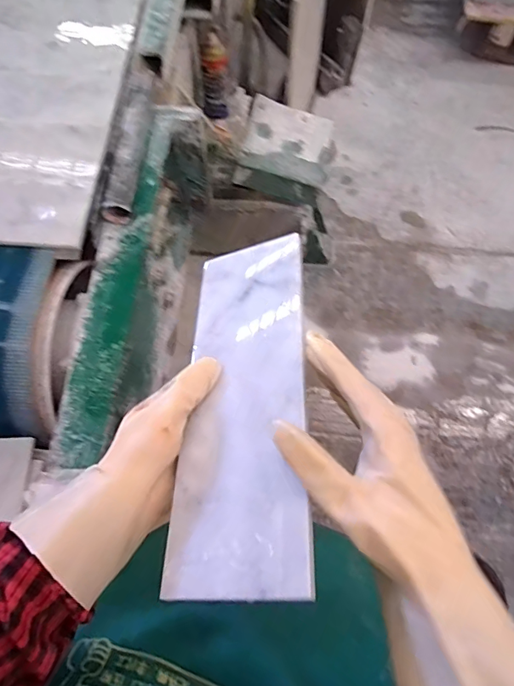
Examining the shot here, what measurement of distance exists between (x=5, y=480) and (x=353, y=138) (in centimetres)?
157.2

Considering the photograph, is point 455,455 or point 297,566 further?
point 455,455

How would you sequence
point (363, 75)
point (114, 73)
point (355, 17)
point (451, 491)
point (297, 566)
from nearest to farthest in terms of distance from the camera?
point (297, 566) → point (114, 73) → point (451, 491) → point (355, 17) → point (363, 75)

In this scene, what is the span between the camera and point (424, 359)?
126.9cm

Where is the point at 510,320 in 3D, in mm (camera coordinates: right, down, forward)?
(769, -68, 1335)

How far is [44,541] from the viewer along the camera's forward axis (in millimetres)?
276

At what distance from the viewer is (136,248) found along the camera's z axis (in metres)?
0.559

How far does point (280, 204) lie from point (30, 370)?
0.834 m

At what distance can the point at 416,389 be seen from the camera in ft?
4.078

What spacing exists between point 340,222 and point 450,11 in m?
1.320

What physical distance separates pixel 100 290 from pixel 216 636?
1.295 ft

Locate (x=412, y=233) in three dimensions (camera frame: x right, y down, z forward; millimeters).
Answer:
(531, -373, 1498)

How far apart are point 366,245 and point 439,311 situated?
316 millimetres

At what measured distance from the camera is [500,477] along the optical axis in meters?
1.143

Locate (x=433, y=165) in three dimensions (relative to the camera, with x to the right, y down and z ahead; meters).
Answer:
(0.637, -0.638, 1.585)

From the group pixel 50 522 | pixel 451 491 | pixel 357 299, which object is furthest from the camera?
pixel 357 299

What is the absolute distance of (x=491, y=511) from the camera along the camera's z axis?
1.121 meters

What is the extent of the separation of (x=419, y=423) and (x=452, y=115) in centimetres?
119.3

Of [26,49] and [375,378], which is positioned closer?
[26,49]

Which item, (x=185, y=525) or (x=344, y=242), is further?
(x=344, y=242)

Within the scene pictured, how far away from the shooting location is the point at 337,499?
26.3cm

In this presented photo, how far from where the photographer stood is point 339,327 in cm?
131.9

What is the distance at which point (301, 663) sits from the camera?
0.379 meters
